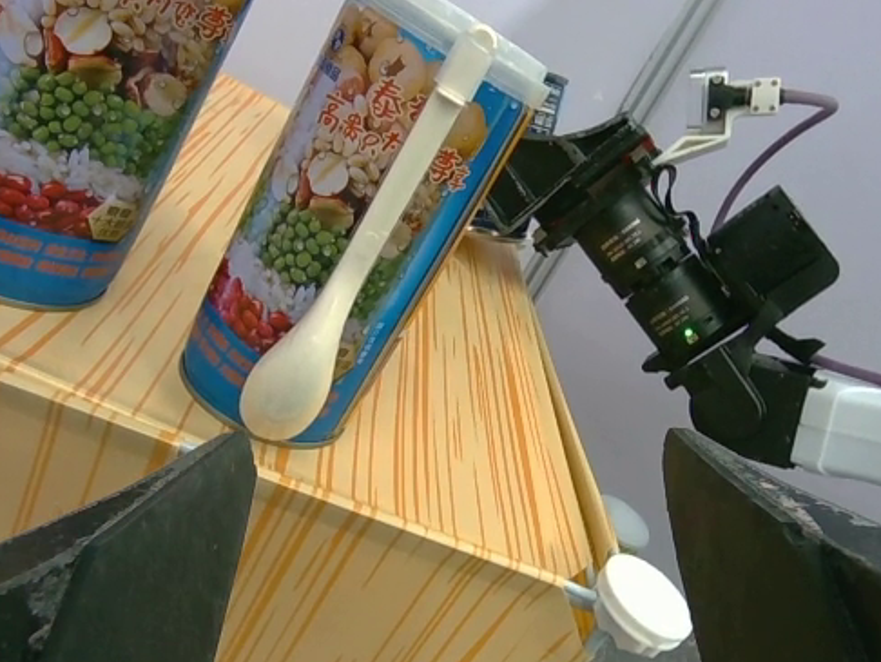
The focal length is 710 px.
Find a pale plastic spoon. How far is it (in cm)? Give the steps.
Position in the image: (287, 383)
Opposite edges: (258, 435), (498, 48)
Apparent size = sqrt((498 - 258)^2 + (435 - 48)^2) = 455 px
True size: about 13.3 cm
Distance from the camera = focal length * true size / apparent size = 710 * 13.3 / 455 = 20.8 cm
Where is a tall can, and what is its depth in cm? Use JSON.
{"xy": [111, 19], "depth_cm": 18.7}
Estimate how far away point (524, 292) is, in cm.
48.9
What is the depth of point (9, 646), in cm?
7.3
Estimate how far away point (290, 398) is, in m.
0.213
